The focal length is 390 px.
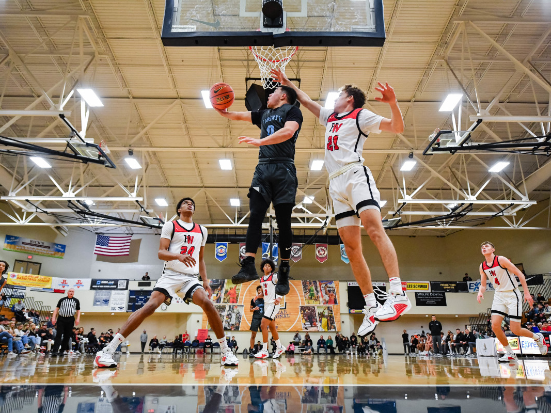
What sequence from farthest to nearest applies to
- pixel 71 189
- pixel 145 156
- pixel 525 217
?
1. pixel 525 217
2. pixel 145 156
3. pixel 71 189

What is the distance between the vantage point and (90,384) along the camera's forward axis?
7.50 feet

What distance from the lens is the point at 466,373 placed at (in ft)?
11.2

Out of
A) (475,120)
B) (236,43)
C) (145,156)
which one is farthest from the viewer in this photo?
(145,156)

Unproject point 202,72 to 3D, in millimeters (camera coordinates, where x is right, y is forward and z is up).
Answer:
(-2338, 12604, 4300)

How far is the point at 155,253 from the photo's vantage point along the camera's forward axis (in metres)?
27.1

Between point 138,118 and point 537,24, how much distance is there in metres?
13.2

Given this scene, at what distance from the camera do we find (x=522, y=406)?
5.31ft

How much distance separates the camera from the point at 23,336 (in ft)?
42.1

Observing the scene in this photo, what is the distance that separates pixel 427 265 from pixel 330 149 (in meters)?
26.3

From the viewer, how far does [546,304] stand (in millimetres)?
16101

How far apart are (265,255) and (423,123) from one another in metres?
10.2

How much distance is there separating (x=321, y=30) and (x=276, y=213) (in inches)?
83.1

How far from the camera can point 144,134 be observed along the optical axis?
629 inches

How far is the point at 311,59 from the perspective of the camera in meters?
11.9

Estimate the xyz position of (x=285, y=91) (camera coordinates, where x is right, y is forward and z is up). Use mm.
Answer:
(108, 4145, 1212)

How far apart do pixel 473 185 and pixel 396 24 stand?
10239 millimetres

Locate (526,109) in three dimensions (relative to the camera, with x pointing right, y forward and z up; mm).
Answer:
(9299, 14582, 3589)

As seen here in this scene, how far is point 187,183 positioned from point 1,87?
912 centimetres

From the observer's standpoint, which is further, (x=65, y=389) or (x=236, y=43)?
(x=236, y=43)

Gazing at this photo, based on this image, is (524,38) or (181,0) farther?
(524,38)

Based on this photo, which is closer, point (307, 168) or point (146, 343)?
point (307, 168)

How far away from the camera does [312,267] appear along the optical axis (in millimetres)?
27068
